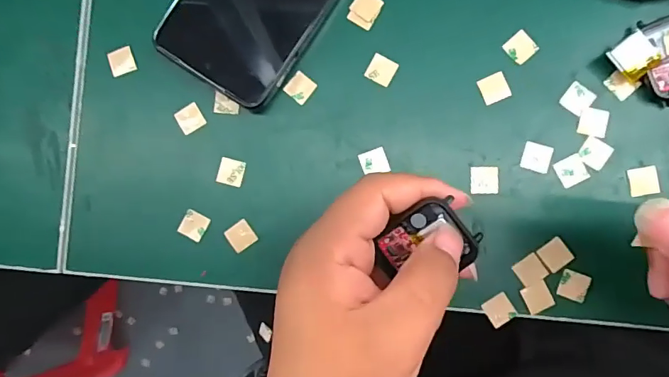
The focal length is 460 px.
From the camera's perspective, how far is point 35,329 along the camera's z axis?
59.8 centimetres

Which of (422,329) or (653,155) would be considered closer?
(422,329)

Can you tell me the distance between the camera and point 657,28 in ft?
0.84

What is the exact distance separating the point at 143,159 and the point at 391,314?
7.34 inches

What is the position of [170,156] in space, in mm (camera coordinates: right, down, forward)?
(-100, -19, 284)

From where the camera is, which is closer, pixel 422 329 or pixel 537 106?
pixel 422 329

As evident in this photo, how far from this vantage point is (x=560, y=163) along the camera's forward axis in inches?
10.41

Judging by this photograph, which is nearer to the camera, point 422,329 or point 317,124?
point 422,329

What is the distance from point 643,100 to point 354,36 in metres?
0.17

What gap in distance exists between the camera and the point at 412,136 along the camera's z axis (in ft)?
0.89

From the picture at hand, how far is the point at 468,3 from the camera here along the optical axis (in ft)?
0.89

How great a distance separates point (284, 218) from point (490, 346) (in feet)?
0.53

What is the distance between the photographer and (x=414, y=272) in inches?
7.47

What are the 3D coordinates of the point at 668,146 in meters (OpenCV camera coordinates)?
(0.189, -0.024, 0.261)

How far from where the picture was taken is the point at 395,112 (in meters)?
0.27

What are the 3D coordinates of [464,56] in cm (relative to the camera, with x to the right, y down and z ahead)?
(7.6, -7.7, 27.0)

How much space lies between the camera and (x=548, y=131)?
265mm

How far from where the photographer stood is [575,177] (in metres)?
0.26

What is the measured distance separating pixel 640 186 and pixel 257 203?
0.22 m

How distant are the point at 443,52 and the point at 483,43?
2.3cm

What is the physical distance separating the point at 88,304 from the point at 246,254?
0.75 metres
